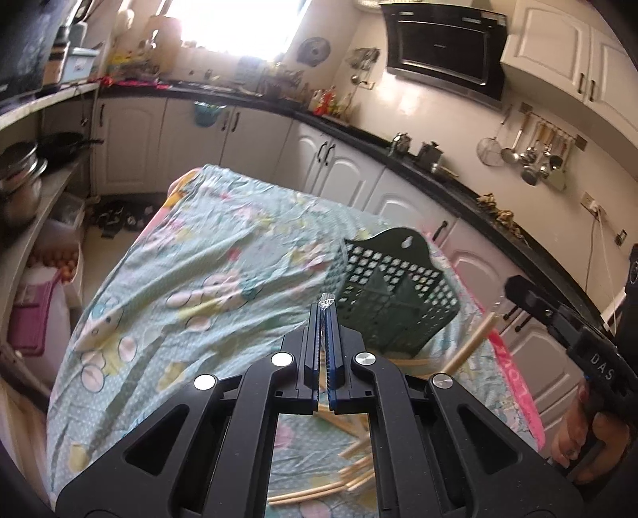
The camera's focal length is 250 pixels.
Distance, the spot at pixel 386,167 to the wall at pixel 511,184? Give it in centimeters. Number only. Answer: 72.5
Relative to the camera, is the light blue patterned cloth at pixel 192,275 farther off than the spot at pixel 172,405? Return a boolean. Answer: true
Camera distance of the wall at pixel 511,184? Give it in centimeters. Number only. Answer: 95.9
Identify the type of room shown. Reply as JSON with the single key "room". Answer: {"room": "kitchen"}
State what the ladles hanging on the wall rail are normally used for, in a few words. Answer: Serving or stirring food
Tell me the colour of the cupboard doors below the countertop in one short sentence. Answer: The cupboard doors are white.
